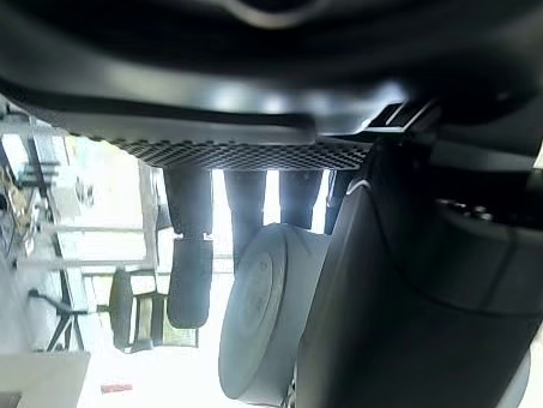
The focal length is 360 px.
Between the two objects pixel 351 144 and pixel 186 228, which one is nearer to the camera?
pixel 351 144

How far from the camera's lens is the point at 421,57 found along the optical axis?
4.8 cm

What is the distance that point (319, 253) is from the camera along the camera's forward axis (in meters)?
0.11

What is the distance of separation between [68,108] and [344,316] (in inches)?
2.18

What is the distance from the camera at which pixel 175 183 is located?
0.14 metres

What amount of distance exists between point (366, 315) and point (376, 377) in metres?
0.01

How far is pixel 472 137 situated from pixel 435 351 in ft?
0.10

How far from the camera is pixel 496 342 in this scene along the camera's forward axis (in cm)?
5.0

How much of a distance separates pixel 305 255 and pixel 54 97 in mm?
77

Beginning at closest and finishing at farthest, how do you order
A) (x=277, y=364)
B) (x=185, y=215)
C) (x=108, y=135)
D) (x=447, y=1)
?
(x=447, y=1), (x=108, y=135), (x=277, y=364), (x=185, y=215)

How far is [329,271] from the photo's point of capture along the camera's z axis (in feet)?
0.23

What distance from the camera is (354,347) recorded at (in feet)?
0.19

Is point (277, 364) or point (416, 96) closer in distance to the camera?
point (416, 96)

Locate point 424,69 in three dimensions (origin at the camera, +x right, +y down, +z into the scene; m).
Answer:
(0.020, -0.017, 0.049)

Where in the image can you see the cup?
[265, 318]

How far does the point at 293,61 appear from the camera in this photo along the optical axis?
4.9cm

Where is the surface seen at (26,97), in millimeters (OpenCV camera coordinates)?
(-37, -16, 58)

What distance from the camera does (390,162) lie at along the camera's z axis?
0.06 meters
